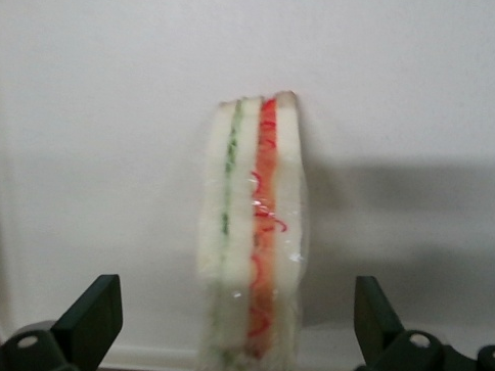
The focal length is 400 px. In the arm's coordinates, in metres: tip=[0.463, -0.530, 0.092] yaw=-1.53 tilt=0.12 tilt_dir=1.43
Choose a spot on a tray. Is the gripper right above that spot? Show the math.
Tray: pixel (432, 57)
Spot straight below the gripper: (247, 266)
Offset right in the image: about 0.096 m
Offset up in the image: about 0.096 m
Image right, in the arm's axes = (cos(yaw), sin(yaw)) = (cos(-1.53), sin(-1.53)) = (0.041, -0.999)
Image up, in the arm's axes = (-sin(yaw), cos(yaw)) = (0.999, 0.041)
Move = offset right * image right + offset up * image up = 0.096 * (0.041, -0.999) + 0.096 * (0.999, 0.041) = (0.100, -0.092) m
Target = tip + move = (0.463, -0.530) + (0.100, -0.092) = (0.563, -0.622) m
Distance to move = sqrt(0.100^2 + (-0.092)^2) = 0.136 m
Lined up (within 0.02 m)? 0.136 >= 0.02, so no
